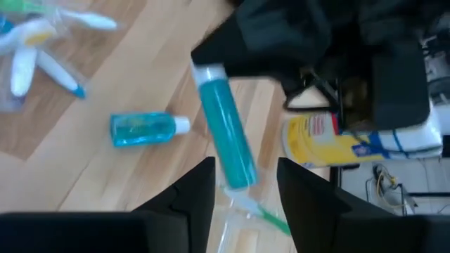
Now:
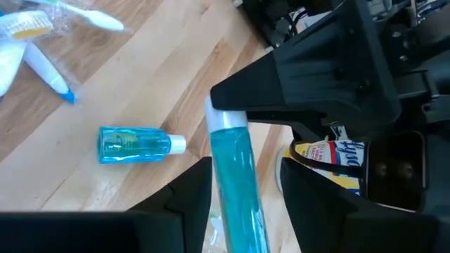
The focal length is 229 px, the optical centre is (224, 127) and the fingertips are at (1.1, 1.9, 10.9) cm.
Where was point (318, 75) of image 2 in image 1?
[272, 25]
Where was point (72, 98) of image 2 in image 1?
[82, 93]
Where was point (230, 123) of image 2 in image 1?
[212, 77]
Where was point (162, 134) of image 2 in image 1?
[167, 117]
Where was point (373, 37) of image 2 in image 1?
out of view
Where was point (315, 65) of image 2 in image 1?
[268, 16]
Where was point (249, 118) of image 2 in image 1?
[230, 74]
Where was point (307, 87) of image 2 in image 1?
[264, 35]
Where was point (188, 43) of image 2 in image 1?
[178, 32]
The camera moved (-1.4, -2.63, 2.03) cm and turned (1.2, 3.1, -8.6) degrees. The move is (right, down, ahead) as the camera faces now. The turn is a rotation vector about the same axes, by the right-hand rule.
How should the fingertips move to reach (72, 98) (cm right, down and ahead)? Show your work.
Match in image 1: (82, 93)
Lens distortion: small
Corrected for the turn = (82, 93) rotated by (-1.2, -3.1, 8.6) degrees = (72, 74)
Parallax in y = 74 - 98 = -24 px
Pixels from centre = 74 - 127 = -53 px
Depth = (focal length * move down - pixels from centre * move ahead) / parallax = (229 * (-2.63) - (-53) * 2.03) / (-24) = (-602.27 - (-107.59)) / (-24) = -494.68 / (-24) = 20.6 cm
Right of the camera = (x - centre x) * depth / focal length = (72 - 224) * 20.6 / 229 = -13.7 cm
Down from the camera = (y - centre y) * depth / focal length = (98 - 127) * 20.6 / 229 = -2.6 cm
Offset = (right, down, depth) - fingertips = (-13.7, -2.6, 20.6) - (1.1, 1.9, 10.9) = (-14.8, -4.5, 9.7) cm
Would the fingertips close on that exact spot? no
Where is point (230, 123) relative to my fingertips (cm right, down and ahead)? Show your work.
Match in image 1: (212, 77)
Lens distortion: small
Corrected for the turn = (212, 77) rotated by (-1.2, -3.1, 8.6) degrees = (207, 80)
Parallax in y = 80 - 123 = -43 px
Pixels from centre = 80 - 127 = -47 px
Depth = (focal length * move down - pixels from centre * move ahead) / parallax = (229 * (-2.63) - (-47) * 2.03) / (-43) = (-602.27 - (-95.41)) / (-43) = -506.86 / (-43) = 11.8 cm
Right of the camera = (x - centre x) * depth / focal length = (230 - 224) * 11.8 / 229 = 0.3 cm
Down from the camera = (y - centre y) * depth / focal length = (123 - 127) * 11.8 / 229 = -0.2 cm
Offset = (right, down, depth) - fingertips = (0.3, -0.2, 11.8) - (1.1, 1.9, 10.9) = (-0.8, -2.1, 0.9) cm
Would the fingertips close on that exact spot? no
